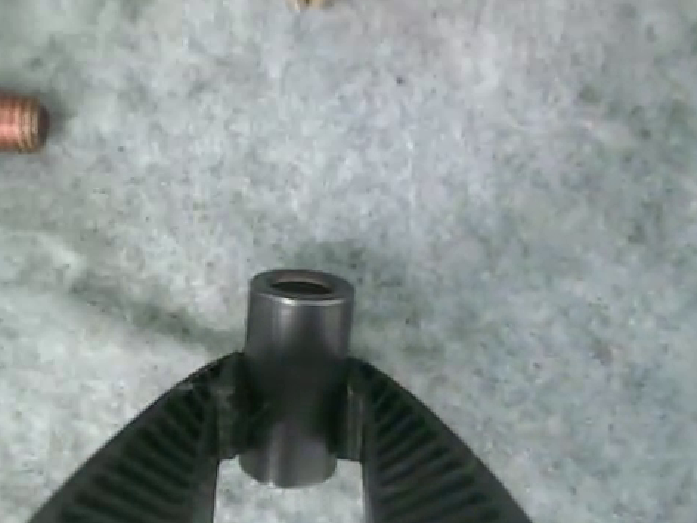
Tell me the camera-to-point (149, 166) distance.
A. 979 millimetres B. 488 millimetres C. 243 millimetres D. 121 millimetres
D
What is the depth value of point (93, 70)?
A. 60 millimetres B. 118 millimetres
B
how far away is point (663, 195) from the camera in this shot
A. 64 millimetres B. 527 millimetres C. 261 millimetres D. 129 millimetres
D
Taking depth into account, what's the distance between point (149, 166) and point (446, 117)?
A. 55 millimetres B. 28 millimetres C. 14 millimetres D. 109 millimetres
A
